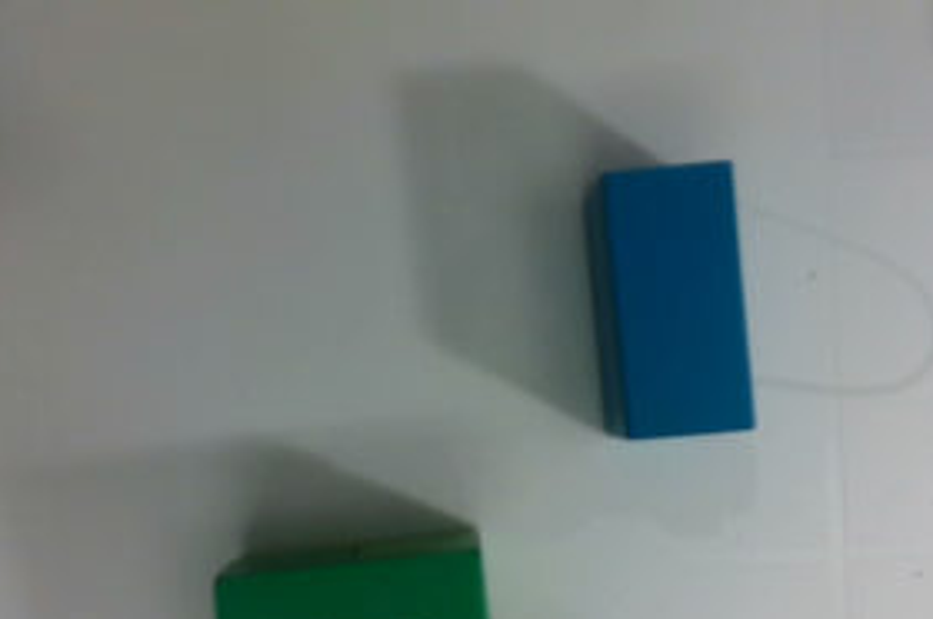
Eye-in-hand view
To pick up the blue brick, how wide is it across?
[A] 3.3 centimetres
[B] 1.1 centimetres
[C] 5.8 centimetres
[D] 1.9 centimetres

A

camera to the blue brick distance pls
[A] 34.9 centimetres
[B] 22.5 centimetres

B

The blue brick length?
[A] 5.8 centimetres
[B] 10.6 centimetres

A

